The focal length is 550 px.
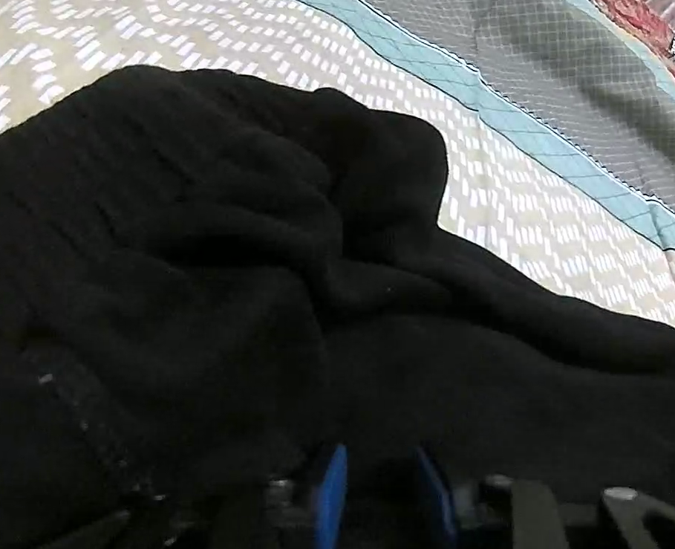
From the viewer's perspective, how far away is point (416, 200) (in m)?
0.193

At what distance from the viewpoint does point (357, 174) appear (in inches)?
7.12

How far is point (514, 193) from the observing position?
35.6 centimetres

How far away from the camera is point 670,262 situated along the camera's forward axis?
445 millimetres

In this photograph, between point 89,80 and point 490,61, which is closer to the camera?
point 89,80

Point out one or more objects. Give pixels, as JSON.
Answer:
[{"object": "black pants", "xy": [194, 277]}]

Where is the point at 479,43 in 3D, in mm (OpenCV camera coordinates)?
(142, -243, 529)

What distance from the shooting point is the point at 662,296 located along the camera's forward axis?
0.394 m

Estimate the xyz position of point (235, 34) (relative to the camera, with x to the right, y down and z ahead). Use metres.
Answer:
(-0.059, -0.136, 0.291)

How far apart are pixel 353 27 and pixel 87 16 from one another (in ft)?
0.705

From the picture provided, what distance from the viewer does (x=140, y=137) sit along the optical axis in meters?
0.135

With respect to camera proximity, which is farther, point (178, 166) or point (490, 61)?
point (490, 61)

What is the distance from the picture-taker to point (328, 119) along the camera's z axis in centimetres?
17.8

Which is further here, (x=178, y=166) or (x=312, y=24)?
(x=312, y=24)

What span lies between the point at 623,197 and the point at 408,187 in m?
0.391

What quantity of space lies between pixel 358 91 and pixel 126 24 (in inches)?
5.69

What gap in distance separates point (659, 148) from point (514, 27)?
0.246m

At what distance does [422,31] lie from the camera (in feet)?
1.545
